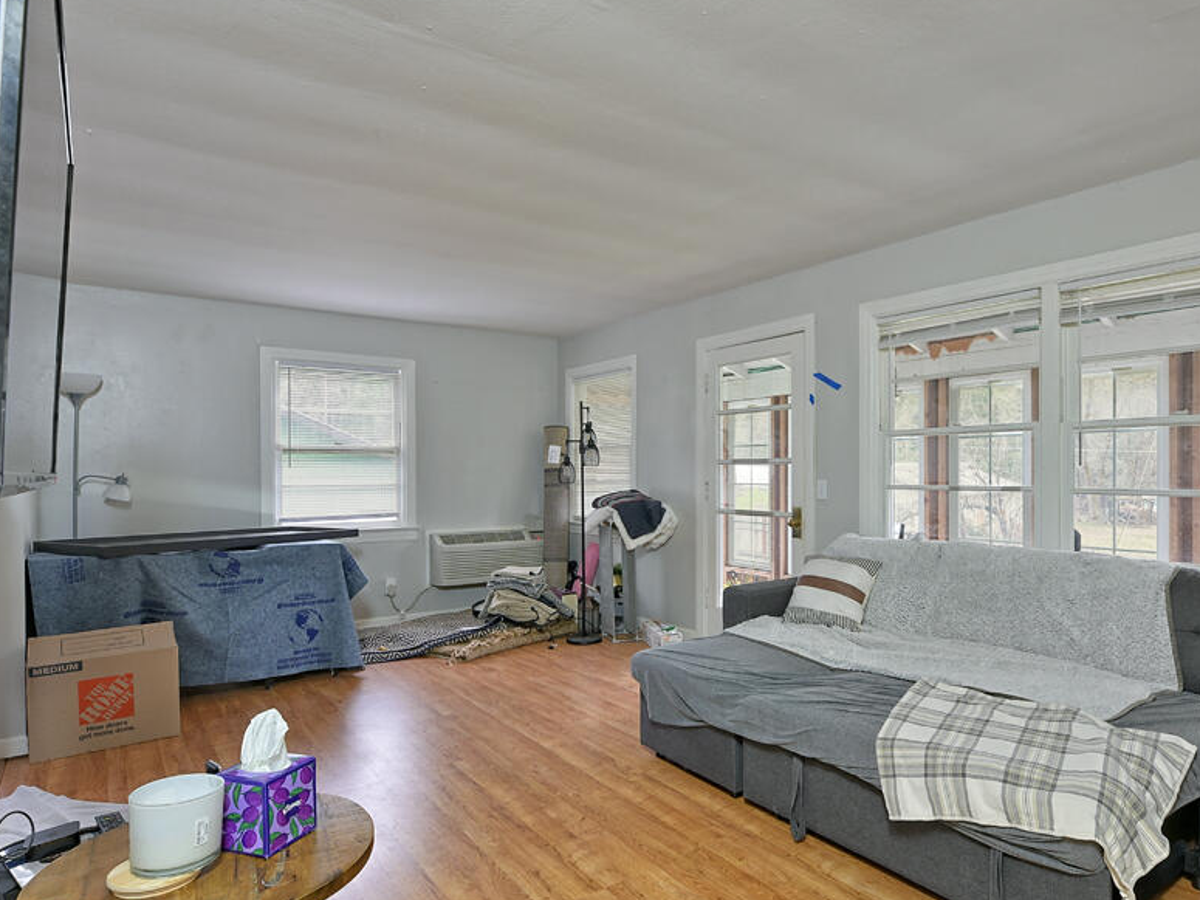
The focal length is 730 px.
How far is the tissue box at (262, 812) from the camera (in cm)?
129.3
